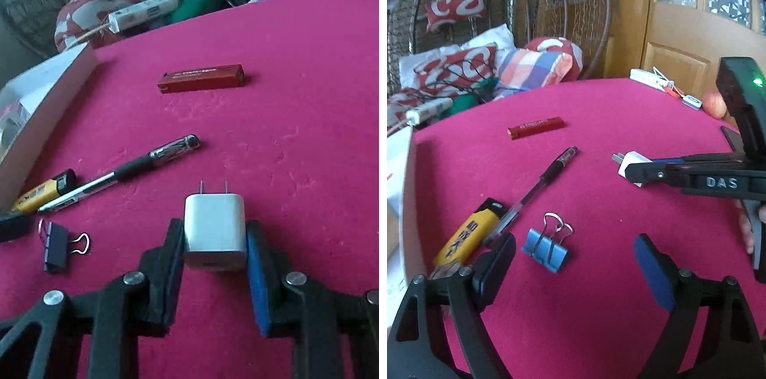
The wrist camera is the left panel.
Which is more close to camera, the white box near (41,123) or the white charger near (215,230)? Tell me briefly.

the white charger

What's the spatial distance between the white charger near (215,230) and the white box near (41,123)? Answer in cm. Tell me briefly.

I'd say 25.4 centimetres.

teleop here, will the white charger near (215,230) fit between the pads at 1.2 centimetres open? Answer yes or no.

No

